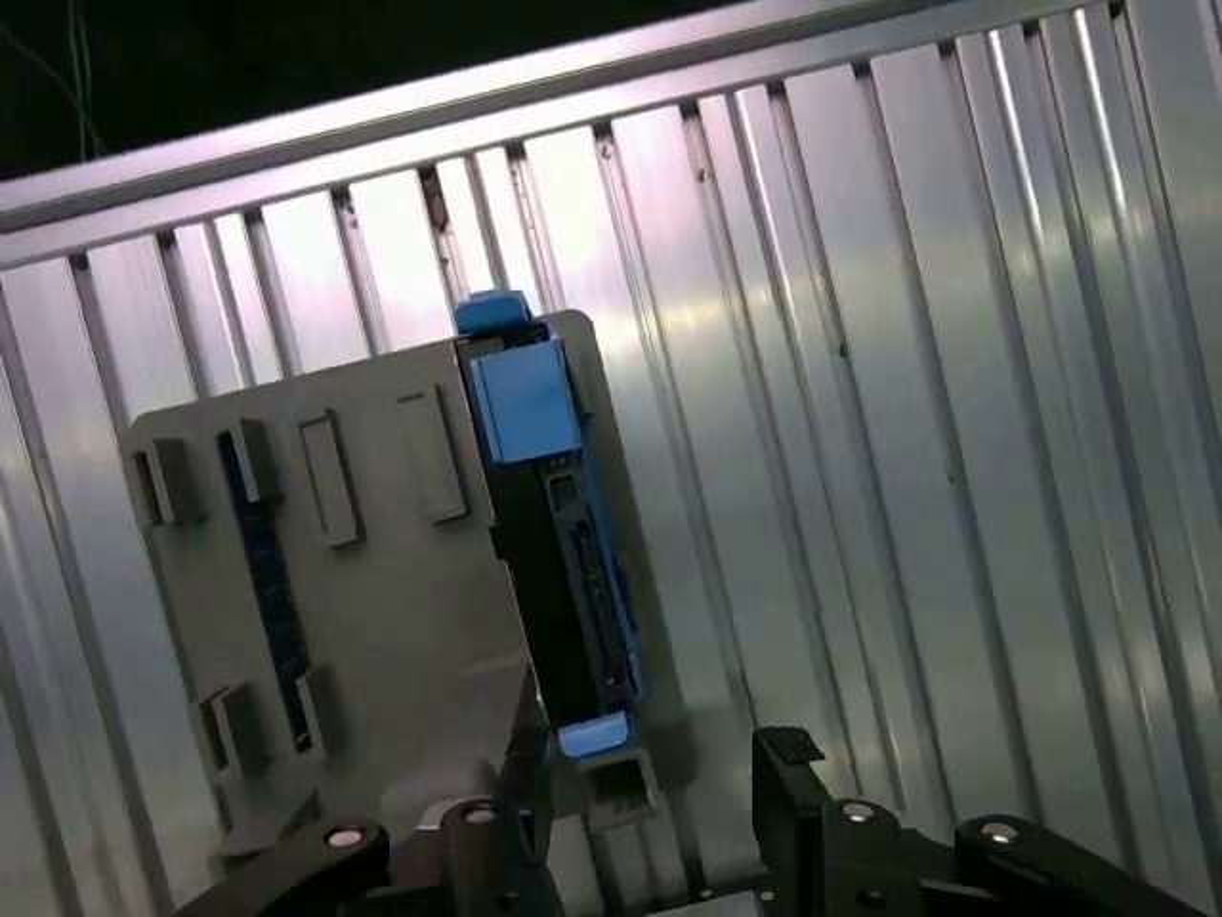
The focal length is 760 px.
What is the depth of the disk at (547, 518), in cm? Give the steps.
Real size ≈ 10.9 cm
Edge pixels: (493, 291), (603, 754)
Size in pixels = √((603 - 493)² + (754 - 291)²) = 476 px
Depth = focal length × real size / size in pixels = 760 × 10.9 / 476 = 17.4 cm
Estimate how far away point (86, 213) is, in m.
0.337
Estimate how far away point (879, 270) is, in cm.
34.2
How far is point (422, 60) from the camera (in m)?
1.148
